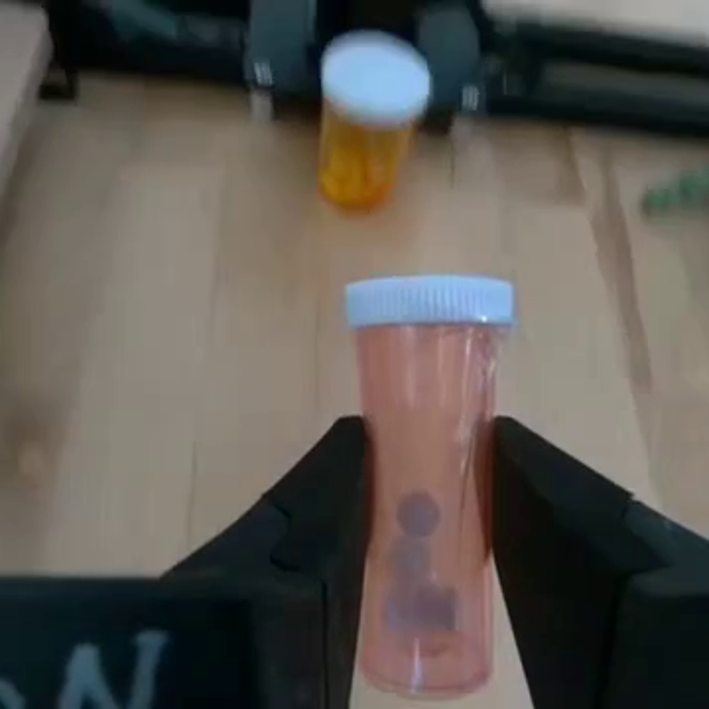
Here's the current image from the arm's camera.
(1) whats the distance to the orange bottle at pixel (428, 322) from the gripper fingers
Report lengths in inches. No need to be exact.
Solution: 1in
